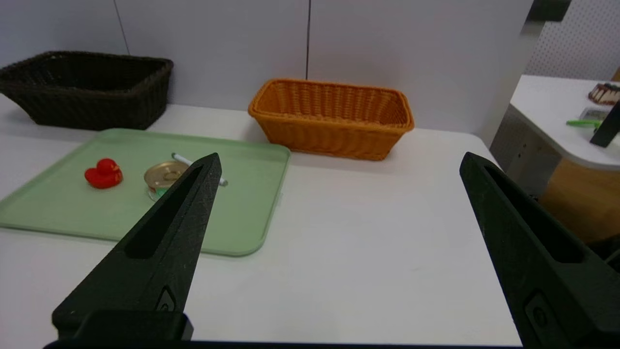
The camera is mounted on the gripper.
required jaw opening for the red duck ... 4.8cm
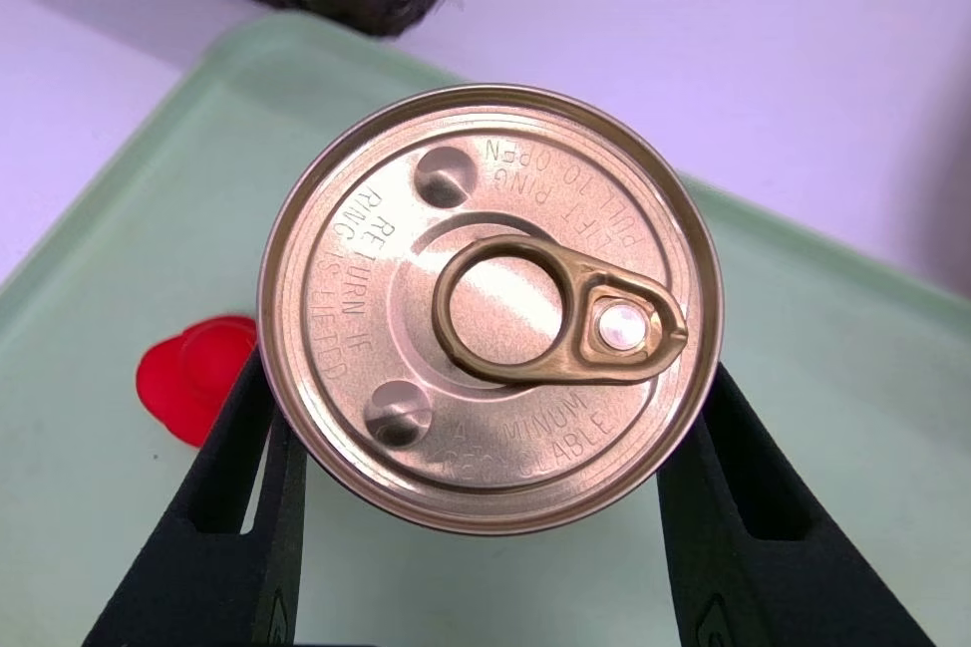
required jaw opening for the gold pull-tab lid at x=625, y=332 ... 2.0cm
